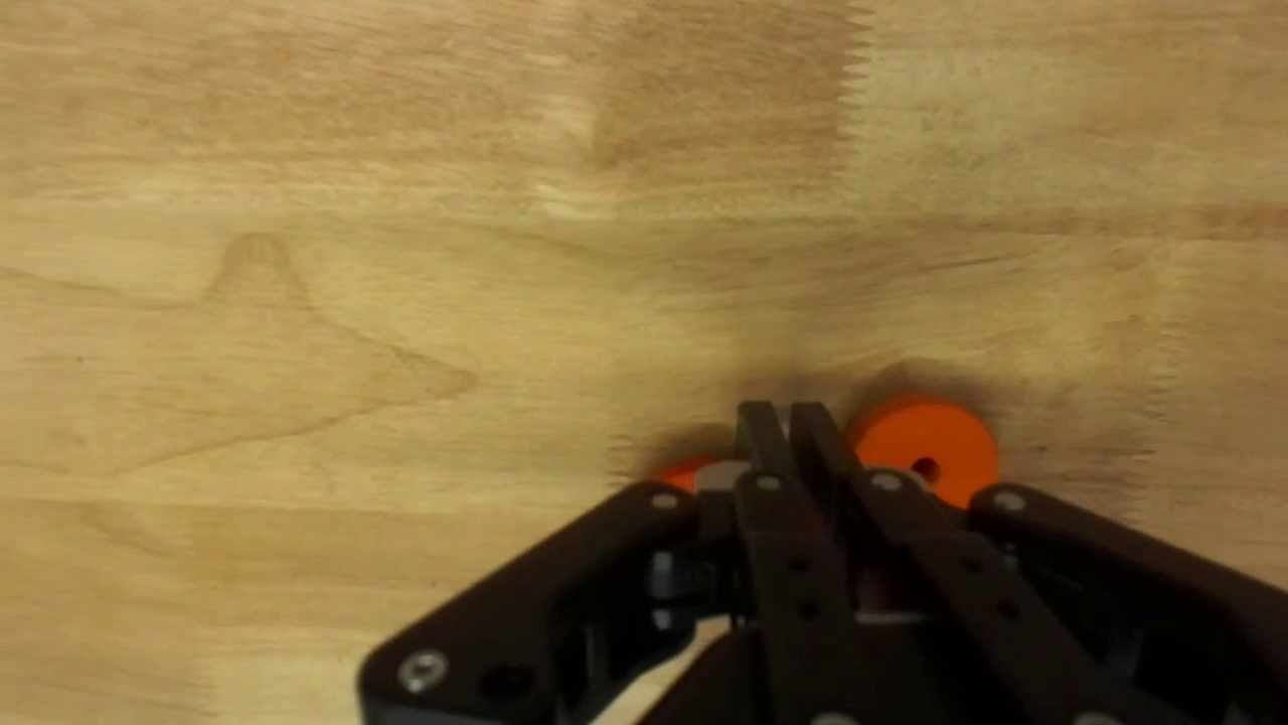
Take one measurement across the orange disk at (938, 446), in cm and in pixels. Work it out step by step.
Real size ≈ 3.4 cm
Opposite edges: (867, 413), (998, 475)
Apparent size = √((998 − 867)² + (475 − 413)²) = 145 px
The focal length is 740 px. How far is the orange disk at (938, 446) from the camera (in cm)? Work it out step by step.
Depth = focal length × real size / apparent size = 740 × 3.4 / 145 = 17.4 cm
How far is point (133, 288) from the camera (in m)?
0.18
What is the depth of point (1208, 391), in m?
0.18
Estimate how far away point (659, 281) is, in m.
0.17
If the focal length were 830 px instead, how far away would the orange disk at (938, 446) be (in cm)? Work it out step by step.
Depth = focal length × real size / apparent size = 830 × 3.4 / 145 = 19.5 cm
